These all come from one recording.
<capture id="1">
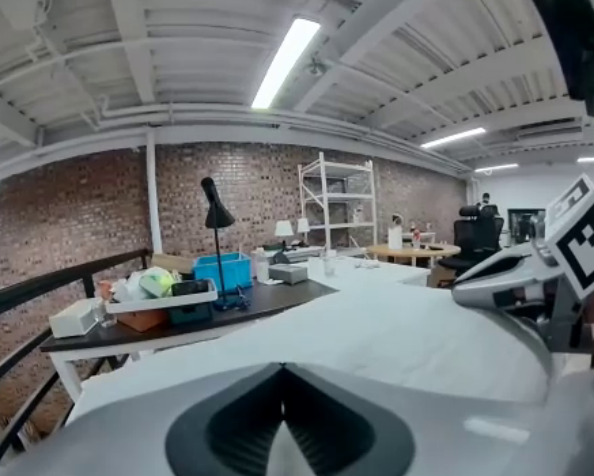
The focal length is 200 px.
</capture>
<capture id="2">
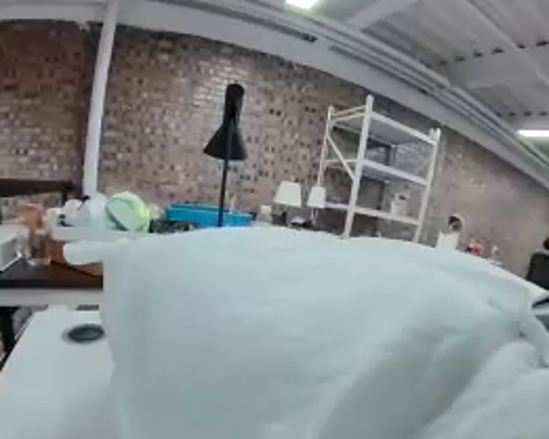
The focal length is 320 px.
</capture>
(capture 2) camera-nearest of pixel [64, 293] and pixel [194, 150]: Pixel [64, 293]
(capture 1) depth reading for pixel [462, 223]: 272 cm
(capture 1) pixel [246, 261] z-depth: 103 cm
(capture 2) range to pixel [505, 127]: 371 cm
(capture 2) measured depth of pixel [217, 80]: 292 cm
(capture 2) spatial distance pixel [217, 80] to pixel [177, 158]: 80 cm
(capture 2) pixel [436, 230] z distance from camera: 415 cm
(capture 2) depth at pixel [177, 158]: 283 cm
